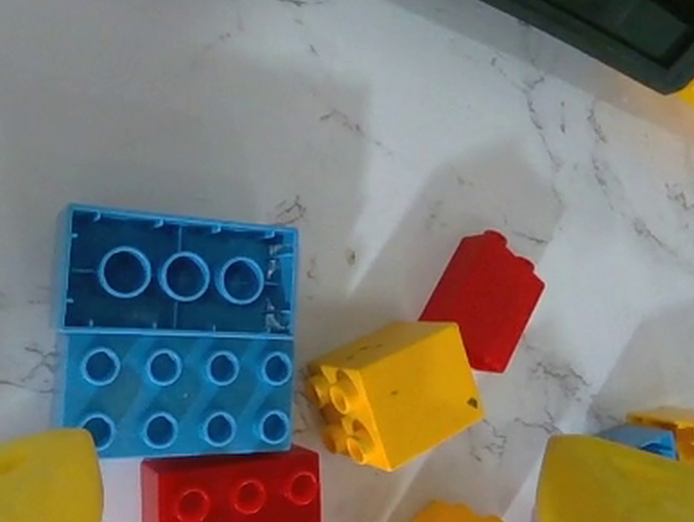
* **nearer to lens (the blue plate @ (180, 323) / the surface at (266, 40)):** The blue plate @ (180, 323).
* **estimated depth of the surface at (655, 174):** 13 inches.
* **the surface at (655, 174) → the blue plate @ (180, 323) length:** 9 inches.
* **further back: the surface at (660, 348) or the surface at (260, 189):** The surface at (660, 348).
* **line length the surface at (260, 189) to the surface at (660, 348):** 8 inches.
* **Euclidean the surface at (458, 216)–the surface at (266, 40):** 4 inches.
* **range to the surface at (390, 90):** 10 inches.
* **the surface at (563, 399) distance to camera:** 11 inches.
